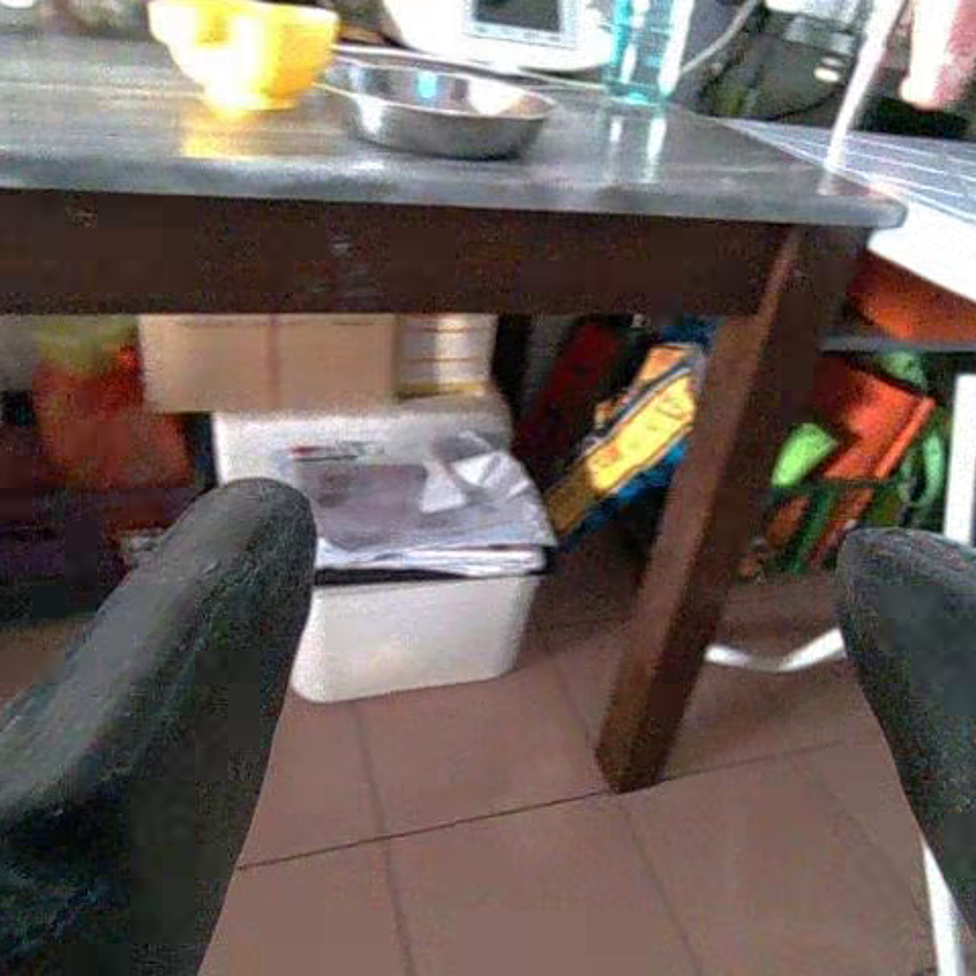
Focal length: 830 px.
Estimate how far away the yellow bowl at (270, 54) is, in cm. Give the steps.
Actual size ≈ 10.0 cm
Endpoints: (171, 54), (330, 54)
Size in the image = 330 - 171 = 159 px
Distance from the camera = focal length * actual size / size in the image = 830 * 10.0 / 159 = 52.2 cm
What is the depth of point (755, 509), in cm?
77.5
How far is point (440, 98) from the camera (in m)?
0.59
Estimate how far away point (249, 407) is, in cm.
104.3
